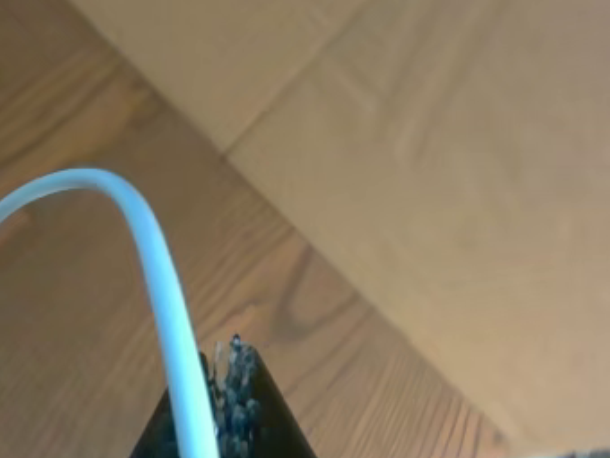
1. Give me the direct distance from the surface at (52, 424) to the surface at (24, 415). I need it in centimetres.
roughly 2.0 cm
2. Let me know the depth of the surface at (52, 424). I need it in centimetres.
I'd estimate 37.7 cm.
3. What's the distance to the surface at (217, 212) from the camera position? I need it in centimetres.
Close to 51.9 cm.
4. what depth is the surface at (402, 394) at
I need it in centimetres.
Roughly 55.1 cm from the viewpoint.
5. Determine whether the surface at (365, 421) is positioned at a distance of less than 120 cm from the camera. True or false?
true
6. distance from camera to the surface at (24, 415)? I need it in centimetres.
36.9 cm from the camera.
